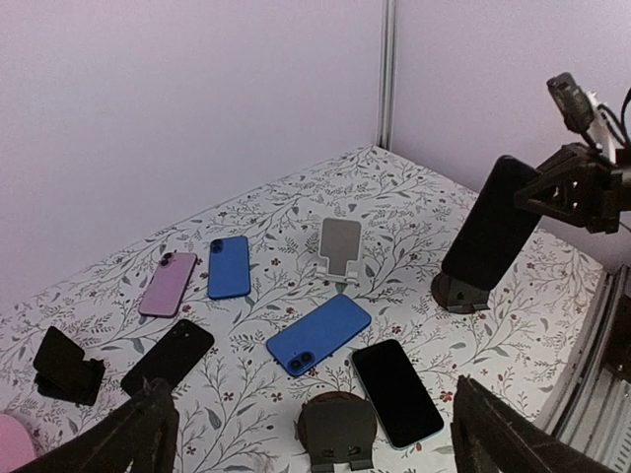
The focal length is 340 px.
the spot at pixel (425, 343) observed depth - 0.438 m.
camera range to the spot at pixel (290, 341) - 0.445 m.
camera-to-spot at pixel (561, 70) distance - 0.487 m.
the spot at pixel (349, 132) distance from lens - 0.878 m.
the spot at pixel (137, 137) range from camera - 0.538 m.
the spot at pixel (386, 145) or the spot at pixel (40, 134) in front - The spot at pixel (40, 134).
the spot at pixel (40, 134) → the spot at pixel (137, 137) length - 0.181 m.
